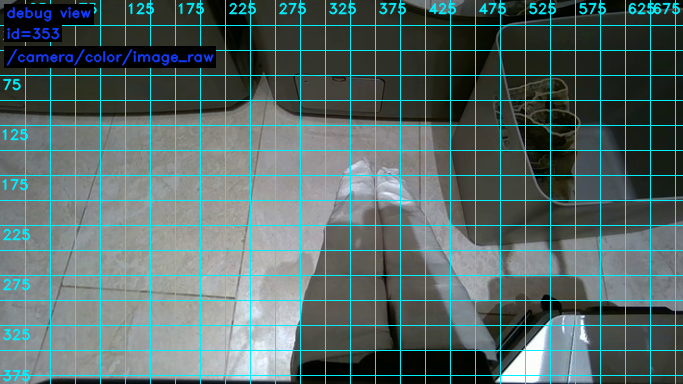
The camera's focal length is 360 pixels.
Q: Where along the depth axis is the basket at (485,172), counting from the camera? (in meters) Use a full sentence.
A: From where the picture was taken, the basket at (485,172) is about 0.53 meters away.
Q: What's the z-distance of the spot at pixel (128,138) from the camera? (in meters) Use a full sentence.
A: The camera depth at the spot at pixel (128,138) is 0.74 meters.
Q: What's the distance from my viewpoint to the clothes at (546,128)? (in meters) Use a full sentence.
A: Relative to the camera, the clothes at (546,128) sit at a depth of 0.55 meters.
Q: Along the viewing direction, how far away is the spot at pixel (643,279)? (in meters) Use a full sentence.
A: The spot at pixel (643,279) appears at a camera distance of 0.63 meters.
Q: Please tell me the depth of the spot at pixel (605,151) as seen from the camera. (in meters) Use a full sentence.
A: The camera is separated from the spot at pixel (605,151) by 0.72 meters.
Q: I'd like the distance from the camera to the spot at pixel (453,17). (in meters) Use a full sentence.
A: The spot at pixel (453,17) lies at roughly 0.49 meters from the camera.
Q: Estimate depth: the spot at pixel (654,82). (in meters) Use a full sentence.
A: From the viewpoint of this photo, the spot at pixel (654,82) is 0.60 meters away.
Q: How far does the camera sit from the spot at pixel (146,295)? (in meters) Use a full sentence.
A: The camera depth at the spot at pixel (146,295) is 0.64 meters.
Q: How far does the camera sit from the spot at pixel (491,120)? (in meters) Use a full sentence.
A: From the lens, the spot at pixel (491,120) is about 0.48 meters away.
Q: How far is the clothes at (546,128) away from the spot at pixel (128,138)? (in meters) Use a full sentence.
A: A string stretched from the clothes at (546,128) to the spot at pixel (128,138) would measure 0.78 meters.
